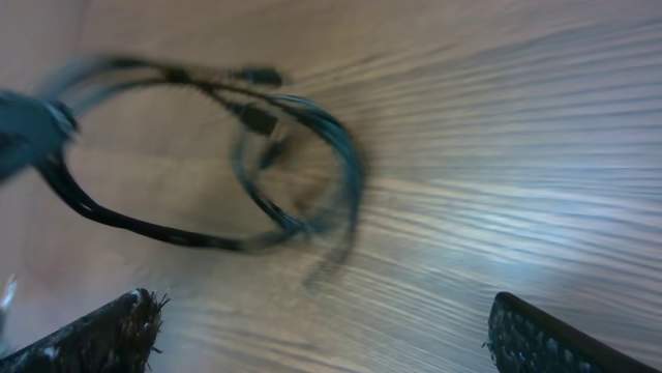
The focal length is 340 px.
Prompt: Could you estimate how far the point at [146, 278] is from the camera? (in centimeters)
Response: Approx. 47.0 centimeters

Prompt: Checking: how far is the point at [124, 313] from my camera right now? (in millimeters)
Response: Approx. 79 millimeters

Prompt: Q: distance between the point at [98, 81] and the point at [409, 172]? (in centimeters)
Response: Approx. 70.1 centimeters

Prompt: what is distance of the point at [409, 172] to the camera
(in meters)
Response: Approx. 0.289 meters

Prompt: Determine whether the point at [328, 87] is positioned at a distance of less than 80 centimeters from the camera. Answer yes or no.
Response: Yes

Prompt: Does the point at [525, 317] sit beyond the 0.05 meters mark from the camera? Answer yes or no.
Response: Yes

